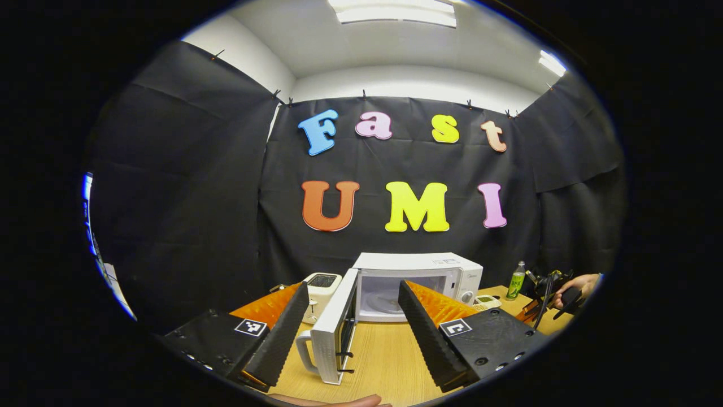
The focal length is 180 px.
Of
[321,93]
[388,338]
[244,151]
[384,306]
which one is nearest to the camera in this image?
[388,338]

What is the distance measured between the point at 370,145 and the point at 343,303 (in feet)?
2.987

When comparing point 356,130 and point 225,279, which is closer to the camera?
point 225,279

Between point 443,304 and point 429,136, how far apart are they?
1078mm

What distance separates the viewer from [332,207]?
3.002ft

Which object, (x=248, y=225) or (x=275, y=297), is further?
(x=248, y=225)

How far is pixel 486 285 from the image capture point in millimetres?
741

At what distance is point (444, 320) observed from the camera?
2.94 inches

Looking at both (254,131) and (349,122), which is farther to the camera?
(349,122)

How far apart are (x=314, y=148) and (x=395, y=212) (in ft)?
2.019

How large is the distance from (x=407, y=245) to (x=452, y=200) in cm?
35.9

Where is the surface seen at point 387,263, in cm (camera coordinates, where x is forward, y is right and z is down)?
(53.9, 8.8, 20.4)

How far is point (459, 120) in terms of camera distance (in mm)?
954

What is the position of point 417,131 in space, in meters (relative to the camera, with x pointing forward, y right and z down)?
(0.959, 0.350, -0.507)

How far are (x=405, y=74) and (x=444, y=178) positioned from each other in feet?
4.666

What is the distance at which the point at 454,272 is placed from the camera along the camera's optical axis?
0.438m

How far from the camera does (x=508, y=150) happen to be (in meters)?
0.842

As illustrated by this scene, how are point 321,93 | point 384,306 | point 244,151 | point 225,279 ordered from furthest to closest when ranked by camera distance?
point 321,93
point 244,151
point 225,279
point 384,306

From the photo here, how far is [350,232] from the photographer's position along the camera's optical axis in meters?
0.889

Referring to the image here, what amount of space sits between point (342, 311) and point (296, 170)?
2.911ft

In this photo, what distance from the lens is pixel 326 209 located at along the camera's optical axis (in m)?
0.913

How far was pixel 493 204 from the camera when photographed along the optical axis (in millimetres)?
807

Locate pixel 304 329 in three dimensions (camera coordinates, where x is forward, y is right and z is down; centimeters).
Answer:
(40.7, -16.5, 42.4)
